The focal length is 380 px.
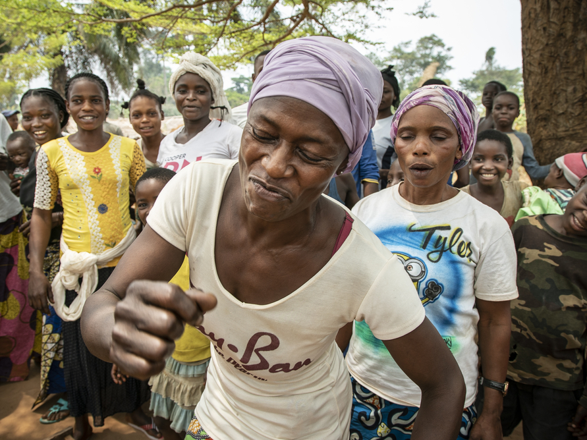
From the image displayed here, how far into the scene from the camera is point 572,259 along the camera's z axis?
6.81 feet

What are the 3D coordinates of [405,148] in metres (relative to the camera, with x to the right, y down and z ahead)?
(0.50, -0.32, 1.71)

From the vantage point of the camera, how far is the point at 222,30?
261 inches

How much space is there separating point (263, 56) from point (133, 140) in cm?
136

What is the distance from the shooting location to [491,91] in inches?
216

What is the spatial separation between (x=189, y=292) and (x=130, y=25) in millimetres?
7859

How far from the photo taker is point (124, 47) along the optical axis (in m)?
17.4

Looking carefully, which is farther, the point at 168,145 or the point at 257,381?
the point at 168,145

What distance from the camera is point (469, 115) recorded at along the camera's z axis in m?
1.70

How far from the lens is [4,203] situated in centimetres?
323

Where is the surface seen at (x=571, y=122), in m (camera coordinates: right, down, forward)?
(2.92, -1.03, 4.08)

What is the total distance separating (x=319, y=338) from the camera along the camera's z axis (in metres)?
1.20

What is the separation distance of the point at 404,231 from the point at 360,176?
173 centimetres

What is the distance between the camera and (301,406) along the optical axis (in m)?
1.28

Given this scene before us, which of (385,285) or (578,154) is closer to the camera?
(385,285)

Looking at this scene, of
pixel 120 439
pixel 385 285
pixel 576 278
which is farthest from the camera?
pixel 120 439

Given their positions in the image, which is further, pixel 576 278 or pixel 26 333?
pixel 26 333

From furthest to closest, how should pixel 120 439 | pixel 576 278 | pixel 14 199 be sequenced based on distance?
pixel 14 199
pixel 120 439
pixel 576 278

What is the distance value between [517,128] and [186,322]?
14.0 metres

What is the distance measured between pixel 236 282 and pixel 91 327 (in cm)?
41

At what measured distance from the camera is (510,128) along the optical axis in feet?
15.0

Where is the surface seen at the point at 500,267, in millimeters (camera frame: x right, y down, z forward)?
(834, 193, 1560)

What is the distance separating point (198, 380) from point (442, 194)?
1.73 m
